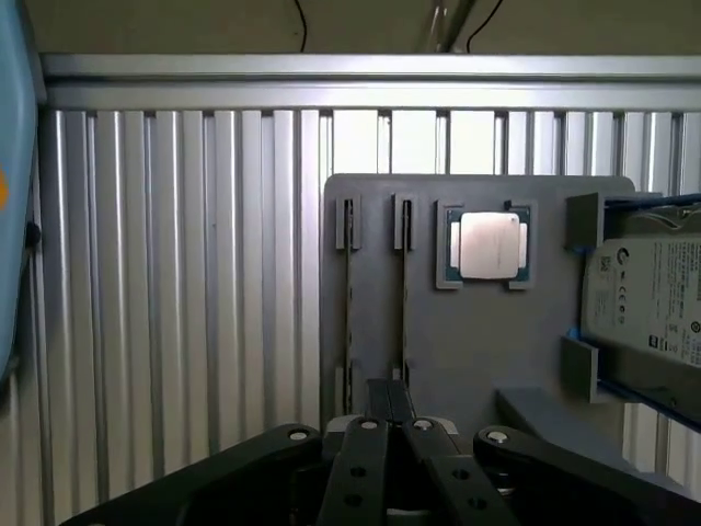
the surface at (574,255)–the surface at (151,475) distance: 33.2 cm.
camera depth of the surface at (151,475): 30.5 cm.
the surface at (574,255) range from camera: 28.8 cm.
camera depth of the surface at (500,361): 29.2 cm.
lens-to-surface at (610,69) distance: 28.9 cm.
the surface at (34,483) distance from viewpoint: 30.4 cm.
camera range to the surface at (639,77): 29.0 cm.
